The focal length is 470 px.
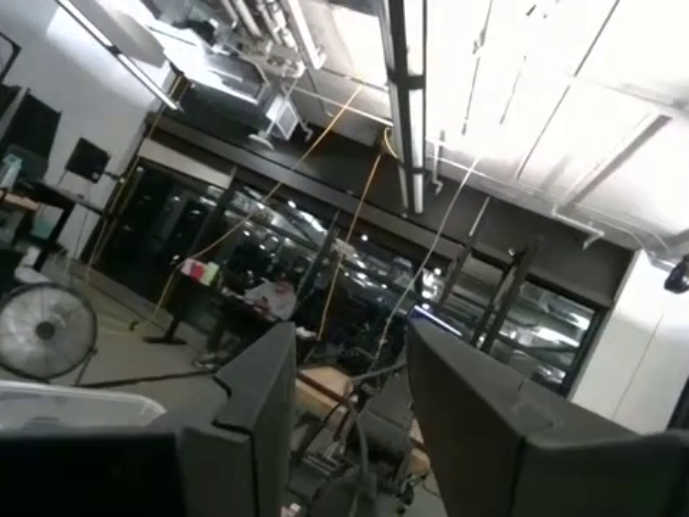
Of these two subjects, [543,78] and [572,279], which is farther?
[572,279]

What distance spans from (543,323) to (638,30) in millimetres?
3194

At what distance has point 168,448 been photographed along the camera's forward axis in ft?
0.113

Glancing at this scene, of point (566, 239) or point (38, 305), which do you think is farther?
point (566, 239)

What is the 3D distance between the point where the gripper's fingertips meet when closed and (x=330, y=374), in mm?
2550

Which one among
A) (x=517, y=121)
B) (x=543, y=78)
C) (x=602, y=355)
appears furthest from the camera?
(x=602, y=355)

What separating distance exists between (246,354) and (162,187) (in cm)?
586.1

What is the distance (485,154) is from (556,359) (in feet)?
7.289

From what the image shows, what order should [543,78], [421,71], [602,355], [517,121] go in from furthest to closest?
[602,355] → [517,121] → [543,78] → [421,71]

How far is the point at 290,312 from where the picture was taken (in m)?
4.700

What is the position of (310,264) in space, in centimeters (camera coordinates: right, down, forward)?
(-38.0, 7.3, 511.9)

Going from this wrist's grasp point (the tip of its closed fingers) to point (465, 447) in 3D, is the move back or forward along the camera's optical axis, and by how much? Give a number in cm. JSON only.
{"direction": "back", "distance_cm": 3.3}

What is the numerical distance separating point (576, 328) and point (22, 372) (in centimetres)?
482.3

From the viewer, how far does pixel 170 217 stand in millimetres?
5381

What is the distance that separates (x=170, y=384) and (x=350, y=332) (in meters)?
1.924

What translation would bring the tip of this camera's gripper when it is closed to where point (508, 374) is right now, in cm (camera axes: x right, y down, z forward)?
(2.5, -0.1, -3.0)

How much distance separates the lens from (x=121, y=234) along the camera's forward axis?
5423 mm

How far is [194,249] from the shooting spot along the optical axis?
5.264 metres

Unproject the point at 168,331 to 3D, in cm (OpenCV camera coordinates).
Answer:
(-191.6, 79.0, 493.3)

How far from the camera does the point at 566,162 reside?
3973 millimetres

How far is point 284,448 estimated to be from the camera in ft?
0.279

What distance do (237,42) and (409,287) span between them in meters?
2.899

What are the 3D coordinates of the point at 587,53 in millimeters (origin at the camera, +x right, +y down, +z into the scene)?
(1364, -1151, 2701)

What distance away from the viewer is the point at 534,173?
434.9 centimetres

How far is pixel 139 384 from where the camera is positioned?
343.4cm

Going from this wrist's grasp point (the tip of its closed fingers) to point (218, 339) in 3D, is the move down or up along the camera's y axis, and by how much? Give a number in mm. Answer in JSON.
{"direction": "down", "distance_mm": 835}

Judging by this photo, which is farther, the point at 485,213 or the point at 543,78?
the point at 485,213
